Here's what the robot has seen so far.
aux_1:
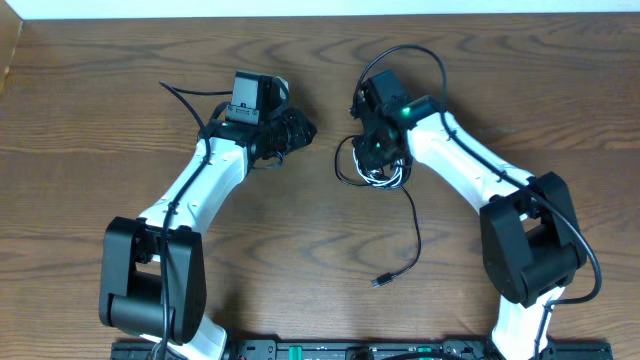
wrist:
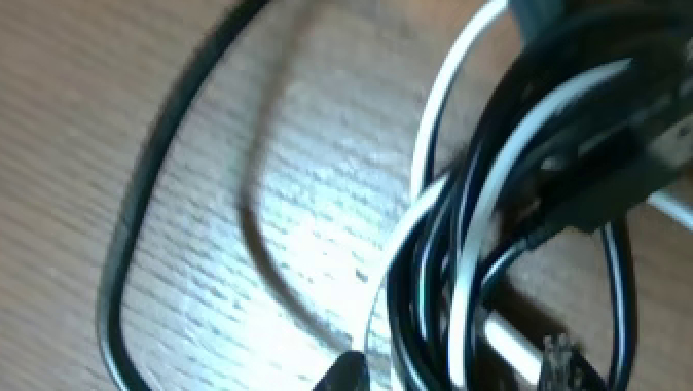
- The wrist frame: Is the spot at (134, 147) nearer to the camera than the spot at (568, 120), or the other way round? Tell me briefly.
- The spot at (568, 120) sits closer.
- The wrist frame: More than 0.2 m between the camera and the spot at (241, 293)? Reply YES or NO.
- NO
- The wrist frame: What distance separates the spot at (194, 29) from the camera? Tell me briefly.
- 0.148 m.
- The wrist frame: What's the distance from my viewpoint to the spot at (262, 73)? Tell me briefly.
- Close to 0.146 m.
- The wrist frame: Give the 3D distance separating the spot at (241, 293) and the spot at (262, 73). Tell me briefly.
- About 0.052 m apart.
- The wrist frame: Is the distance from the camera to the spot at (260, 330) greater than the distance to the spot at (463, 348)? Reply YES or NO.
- YES
